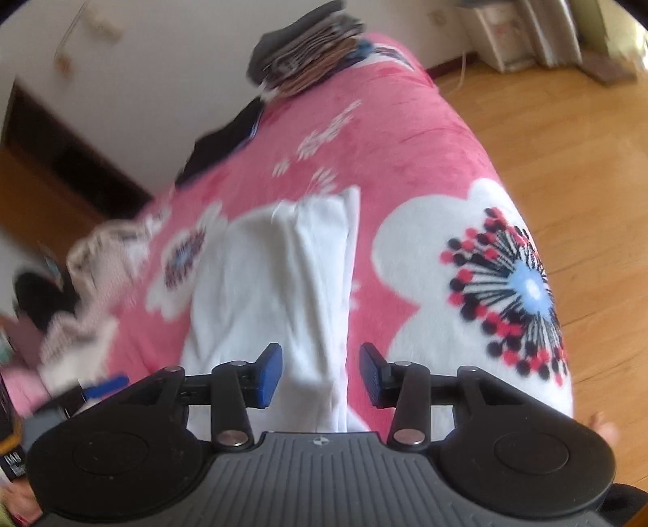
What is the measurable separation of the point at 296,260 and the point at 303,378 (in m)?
0.099

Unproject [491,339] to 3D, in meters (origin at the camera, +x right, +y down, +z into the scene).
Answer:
(0.101, 0.036, 0.161)

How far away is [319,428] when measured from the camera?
0.178 meters

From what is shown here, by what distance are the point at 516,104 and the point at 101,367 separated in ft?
4.937

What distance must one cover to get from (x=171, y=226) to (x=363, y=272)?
0.625 meters

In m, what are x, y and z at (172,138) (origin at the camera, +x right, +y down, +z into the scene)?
(-0.932, -0.874, 1.553)

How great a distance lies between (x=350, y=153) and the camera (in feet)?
1.081

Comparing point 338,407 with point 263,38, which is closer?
point 338,407

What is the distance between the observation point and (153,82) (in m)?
1.239

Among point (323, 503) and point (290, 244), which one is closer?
point (323, 503)

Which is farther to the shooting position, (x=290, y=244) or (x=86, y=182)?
(x=86, y=182)

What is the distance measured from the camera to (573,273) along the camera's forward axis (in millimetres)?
520

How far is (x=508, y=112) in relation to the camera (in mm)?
838

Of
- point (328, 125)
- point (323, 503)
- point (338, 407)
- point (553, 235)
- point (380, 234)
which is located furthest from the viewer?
point (553, 235)

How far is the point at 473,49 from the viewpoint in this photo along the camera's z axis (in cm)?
105.9

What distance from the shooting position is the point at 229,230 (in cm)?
33.2

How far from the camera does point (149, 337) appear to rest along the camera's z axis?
45.0cm

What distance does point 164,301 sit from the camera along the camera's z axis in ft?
1.562

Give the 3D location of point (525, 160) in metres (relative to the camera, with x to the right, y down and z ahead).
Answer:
(0.614, -0.363, 0.722)

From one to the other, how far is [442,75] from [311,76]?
41.98 inches

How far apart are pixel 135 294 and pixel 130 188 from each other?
5.750 ft

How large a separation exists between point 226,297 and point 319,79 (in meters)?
0.549

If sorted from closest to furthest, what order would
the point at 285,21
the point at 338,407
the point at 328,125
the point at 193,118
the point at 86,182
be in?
the point at 338,407 → the point at 328,125 → the point at 285,21 → the point at 193,118 → the point at 86,182
